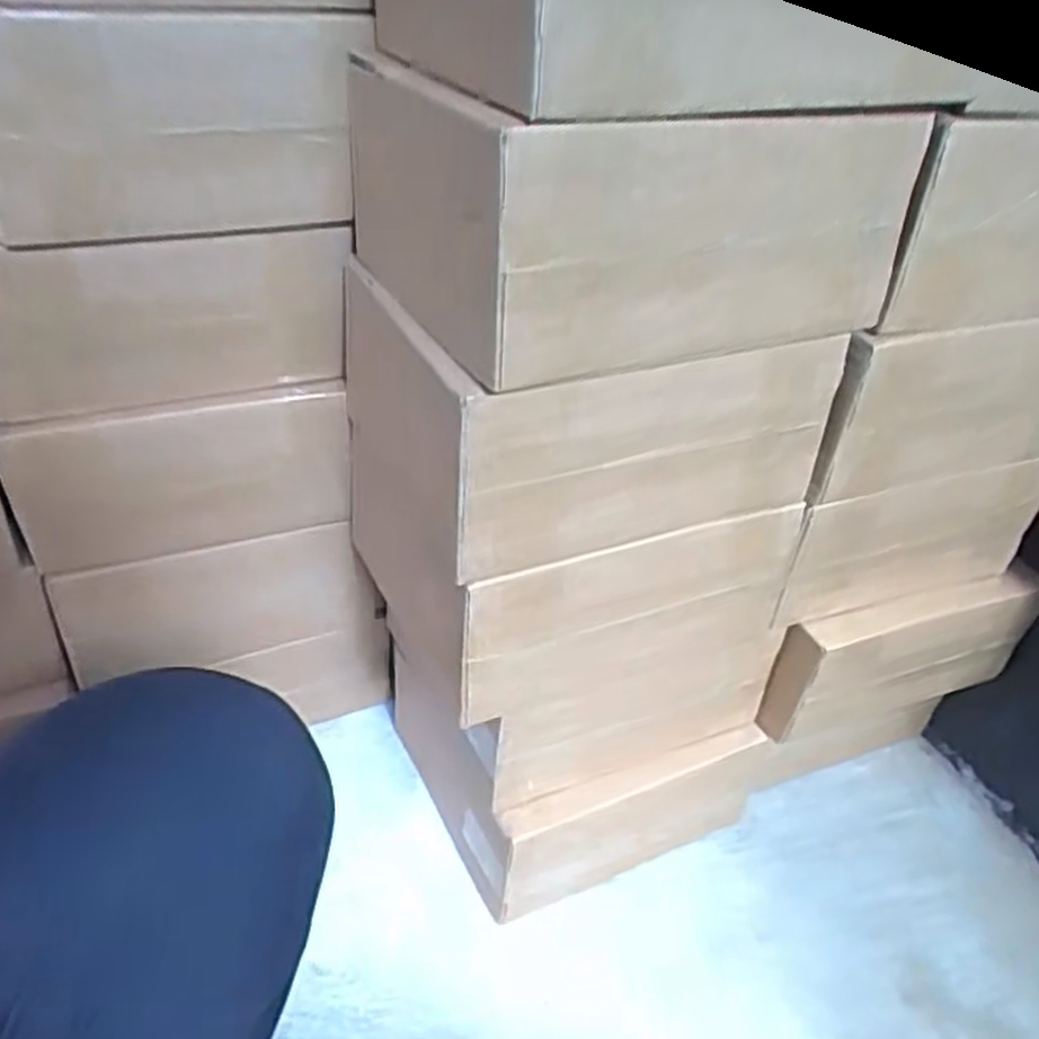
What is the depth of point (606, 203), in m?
0.445
